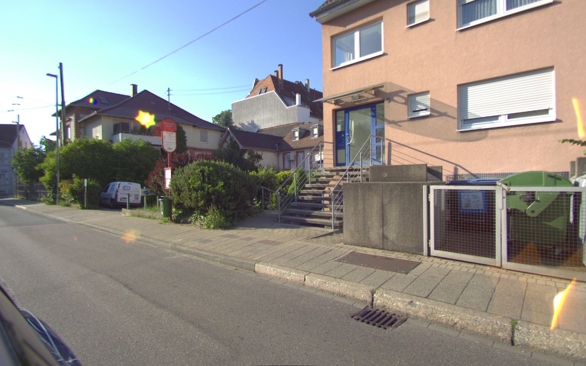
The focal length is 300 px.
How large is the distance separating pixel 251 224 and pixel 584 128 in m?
8.46

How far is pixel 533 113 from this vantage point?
767cm

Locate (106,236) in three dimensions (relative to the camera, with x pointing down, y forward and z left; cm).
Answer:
(162, 938, 559)

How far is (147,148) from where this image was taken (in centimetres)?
2463

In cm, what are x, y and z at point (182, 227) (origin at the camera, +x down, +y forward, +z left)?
(141, 962, 336)

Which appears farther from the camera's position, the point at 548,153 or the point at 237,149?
the point at 237,149

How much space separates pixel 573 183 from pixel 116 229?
37.5 ft

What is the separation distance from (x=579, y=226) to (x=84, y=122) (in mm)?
35118

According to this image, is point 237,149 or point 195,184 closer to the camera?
point 195,184

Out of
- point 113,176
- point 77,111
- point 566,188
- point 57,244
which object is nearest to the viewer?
point 566,188

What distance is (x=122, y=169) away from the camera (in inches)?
911

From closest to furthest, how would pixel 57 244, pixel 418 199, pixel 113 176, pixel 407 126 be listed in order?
pixel 418 199, pixel 57 244, pixel 407 126, pixel 113 176

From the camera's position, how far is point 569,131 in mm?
7076

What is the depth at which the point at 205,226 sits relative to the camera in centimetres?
918

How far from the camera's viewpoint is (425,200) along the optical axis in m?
5.31

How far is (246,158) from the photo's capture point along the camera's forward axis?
111ft

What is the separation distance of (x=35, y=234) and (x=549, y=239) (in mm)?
12921

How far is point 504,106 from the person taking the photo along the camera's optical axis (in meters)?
7.97

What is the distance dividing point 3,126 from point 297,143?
200 feet

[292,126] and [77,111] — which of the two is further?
[292,126]

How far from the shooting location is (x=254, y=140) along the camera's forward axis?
1426 inches

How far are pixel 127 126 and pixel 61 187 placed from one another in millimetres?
8209

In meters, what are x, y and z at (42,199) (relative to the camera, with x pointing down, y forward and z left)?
(1.39, 24.24, 19.58)
